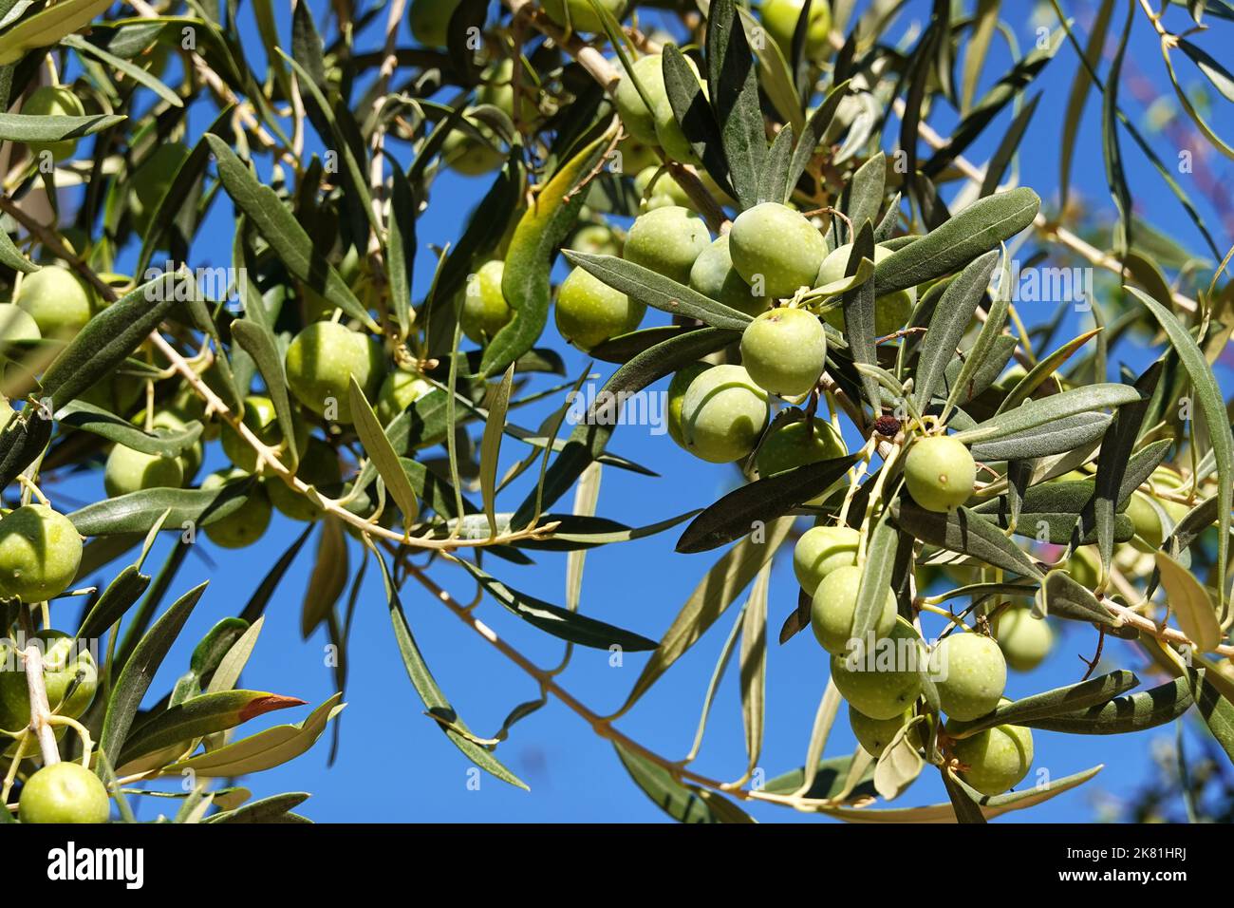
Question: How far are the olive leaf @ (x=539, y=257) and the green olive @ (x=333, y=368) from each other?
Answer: I get 54 mm.

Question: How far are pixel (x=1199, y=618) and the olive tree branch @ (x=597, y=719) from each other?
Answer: I get 158 mm.

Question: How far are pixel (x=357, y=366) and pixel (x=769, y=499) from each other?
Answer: I get 118 mm.

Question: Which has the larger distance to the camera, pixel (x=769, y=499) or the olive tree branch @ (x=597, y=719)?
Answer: The olive tree branch @ (x=597, y=719).

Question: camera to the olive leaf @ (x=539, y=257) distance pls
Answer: Somewhere near 386 mm.

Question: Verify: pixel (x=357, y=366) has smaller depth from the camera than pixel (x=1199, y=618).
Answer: No

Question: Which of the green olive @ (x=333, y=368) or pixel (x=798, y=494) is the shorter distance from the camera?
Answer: It looks like pixel (x=798, y=494) is nearer.

